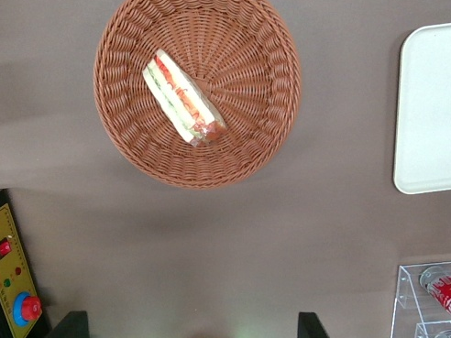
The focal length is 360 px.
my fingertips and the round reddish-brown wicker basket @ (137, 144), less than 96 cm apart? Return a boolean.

true

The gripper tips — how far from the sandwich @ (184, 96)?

14.1 in

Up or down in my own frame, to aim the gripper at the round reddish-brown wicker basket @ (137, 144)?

up

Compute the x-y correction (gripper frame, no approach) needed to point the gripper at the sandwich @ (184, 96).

left by 1.4 in / up by 5.5 in

